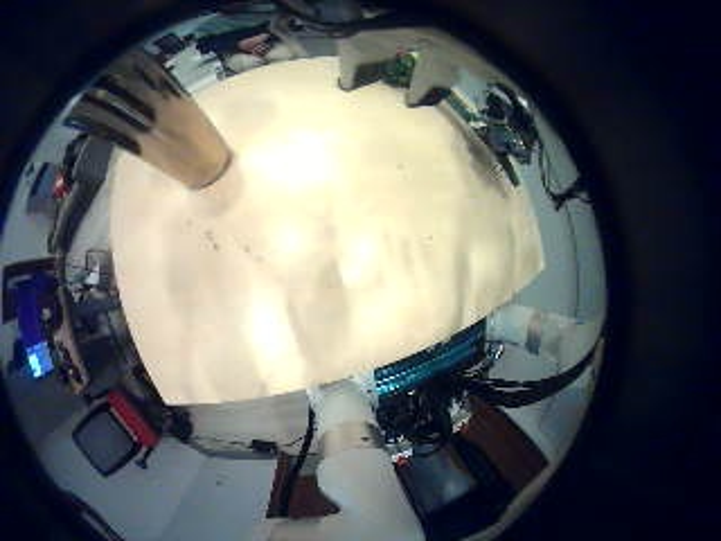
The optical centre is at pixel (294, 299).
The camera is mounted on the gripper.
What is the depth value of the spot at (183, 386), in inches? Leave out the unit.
11.7
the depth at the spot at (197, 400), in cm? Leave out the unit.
30.0
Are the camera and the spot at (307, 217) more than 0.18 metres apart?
Yes.
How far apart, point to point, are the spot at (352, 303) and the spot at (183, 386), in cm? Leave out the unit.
38.2
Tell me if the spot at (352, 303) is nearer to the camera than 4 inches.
No.
